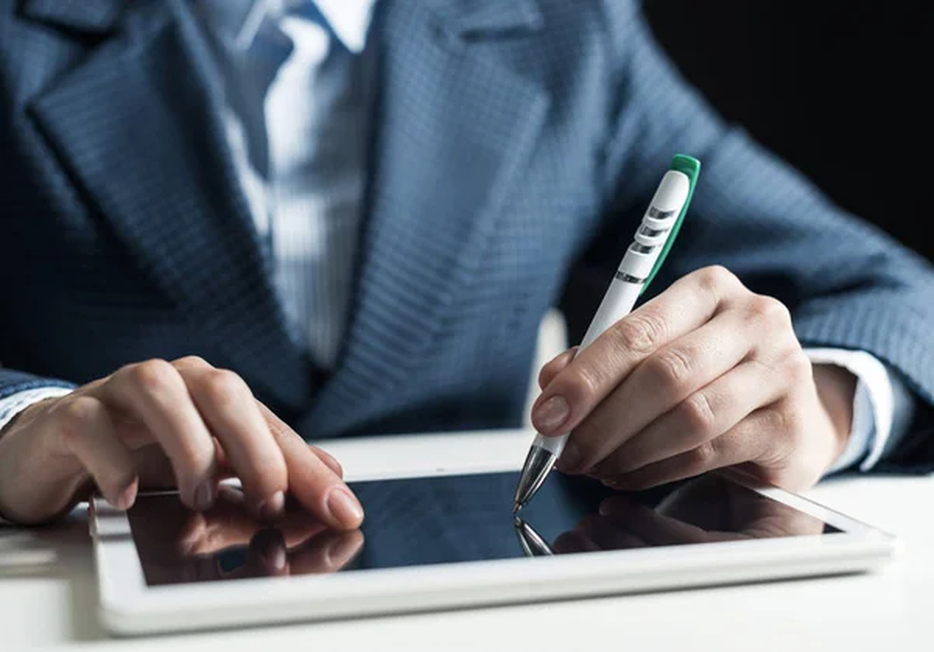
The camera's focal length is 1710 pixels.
**Question:** Next: overall length of the pen at pixel [621, 297]. (in m) Digits only.
**Answer:** 0.133

**Question:** wondering how long the tablet computer at pixel [458, 546] is
(in m) Digits only.
**Answer:** 0.227

**Question:** Depth to the shirt cuff at pixel [867, 406], please. (in m) Digits only.
**Answer:** 0.679

